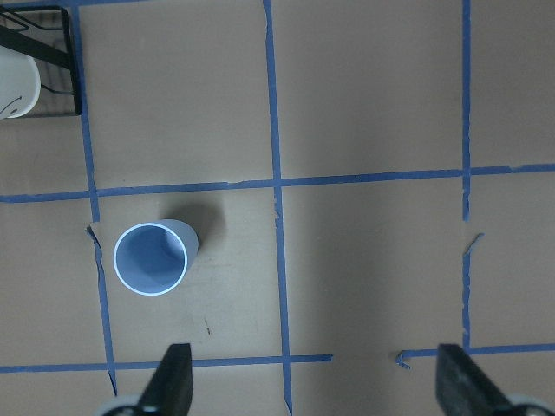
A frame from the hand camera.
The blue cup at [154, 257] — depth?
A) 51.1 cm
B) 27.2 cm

A)

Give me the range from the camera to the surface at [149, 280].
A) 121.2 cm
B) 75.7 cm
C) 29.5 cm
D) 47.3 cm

D)

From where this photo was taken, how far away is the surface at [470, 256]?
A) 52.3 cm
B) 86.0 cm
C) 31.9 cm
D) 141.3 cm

A)

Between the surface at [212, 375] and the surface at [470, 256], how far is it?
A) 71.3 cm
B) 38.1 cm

B)

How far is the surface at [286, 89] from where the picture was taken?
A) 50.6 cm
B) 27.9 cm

A)

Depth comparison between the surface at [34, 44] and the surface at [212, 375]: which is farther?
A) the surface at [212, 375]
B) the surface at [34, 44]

A)

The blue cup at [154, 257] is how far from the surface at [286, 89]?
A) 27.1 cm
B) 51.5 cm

A)

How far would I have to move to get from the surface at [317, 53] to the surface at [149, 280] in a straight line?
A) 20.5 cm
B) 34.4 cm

B)

